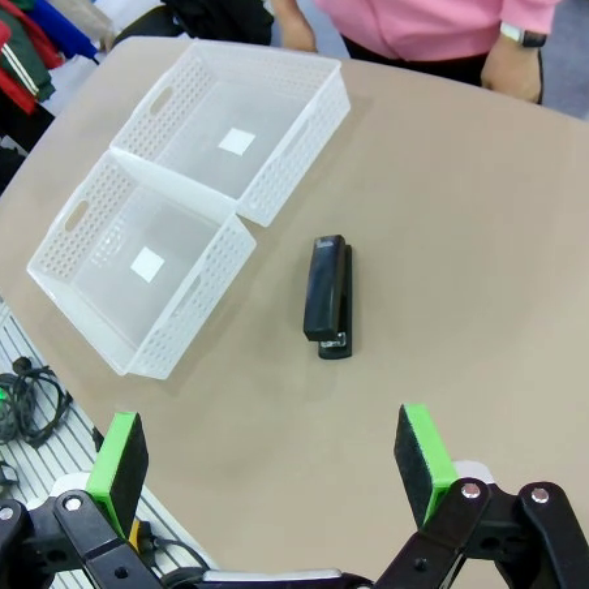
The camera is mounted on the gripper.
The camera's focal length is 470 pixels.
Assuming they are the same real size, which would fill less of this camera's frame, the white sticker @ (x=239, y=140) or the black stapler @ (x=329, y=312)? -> the white sticker
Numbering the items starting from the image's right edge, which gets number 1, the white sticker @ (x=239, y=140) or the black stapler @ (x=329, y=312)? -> the black stapler
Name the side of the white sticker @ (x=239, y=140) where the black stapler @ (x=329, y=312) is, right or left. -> right
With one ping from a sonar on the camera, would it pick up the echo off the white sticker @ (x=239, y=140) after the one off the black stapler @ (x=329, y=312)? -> yes
